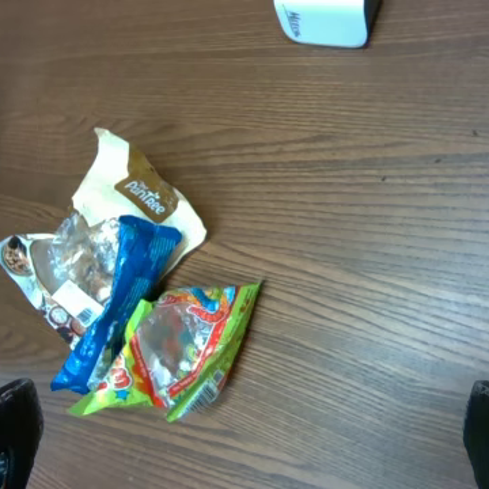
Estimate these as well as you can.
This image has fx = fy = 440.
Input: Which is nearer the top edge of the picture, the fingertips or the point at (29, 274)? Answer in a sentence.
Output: The point at (29, 274) is closer to the top edge than the fingertips.
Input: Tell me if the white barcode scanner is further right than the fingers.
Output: Yes.
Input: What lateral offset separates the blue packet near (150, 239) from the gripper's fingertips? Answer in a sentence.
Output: That's 4.1 in to the left.
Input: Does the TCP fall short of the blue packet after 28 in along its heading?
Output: No.
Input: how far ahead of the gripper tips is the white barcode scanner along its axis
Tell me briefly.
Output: About 15.0 in, forward only.
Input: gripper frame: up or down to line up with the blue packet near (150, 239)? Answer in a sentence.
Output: It's down in the gripper's frame.
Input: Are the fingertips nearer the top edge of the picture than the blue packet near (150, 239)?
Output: No.
